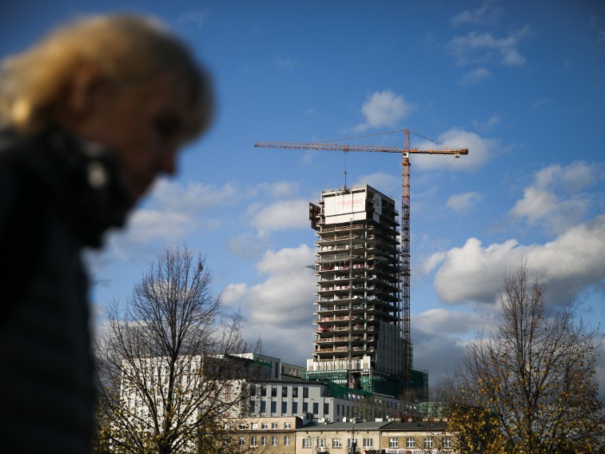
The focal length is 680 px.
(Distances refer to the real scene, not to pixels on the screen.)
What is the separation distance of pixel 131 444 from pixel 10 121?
23.3 metres

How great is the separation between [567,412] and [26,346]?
2484 centimetres

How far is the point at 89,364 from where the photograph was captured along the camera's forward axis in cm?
155

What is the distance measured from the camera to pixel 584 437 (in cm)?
2284

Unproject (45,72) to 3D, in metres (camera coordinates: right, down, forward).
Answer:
(-0.55, -0.33, 1.48)

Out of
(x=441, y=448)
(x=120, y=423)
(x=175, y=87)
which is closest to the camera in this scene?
(x=175, y=87)

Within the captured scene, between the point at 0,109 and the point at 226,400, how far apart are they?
84.9 ft

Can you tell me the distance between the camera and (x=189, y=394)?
84.0 feet

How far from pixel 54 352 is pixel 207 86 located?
79 centimetres

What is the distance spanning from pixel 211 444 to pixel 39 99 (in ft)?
78.4

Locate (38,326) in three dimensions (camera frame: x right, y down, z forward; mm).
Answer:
(-514, 194, 1333)

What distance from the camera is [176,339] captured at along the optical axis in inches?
1009

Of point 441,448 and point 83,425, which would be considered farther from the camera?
point 441,448

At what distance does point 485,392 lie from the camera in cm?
2481

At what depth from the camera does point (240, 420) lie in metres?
26.7

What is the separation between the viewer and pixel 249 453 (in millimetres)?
31421

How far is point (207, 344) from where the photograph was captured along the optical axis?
2638cm

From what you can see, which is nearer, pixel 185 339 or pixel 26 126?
pixel 26 126

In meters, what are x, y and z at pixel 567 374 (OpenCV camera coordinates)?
(9.65, 5.36, 24.54)

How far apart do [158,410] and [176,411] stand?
2.12m

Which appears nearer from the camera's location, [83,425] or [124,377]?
[83,425]

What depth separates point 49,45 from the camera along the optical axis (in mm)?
1541

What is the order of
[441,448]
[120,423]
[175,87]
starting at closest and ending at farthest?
[175,87]
[120,423]
[441,448]
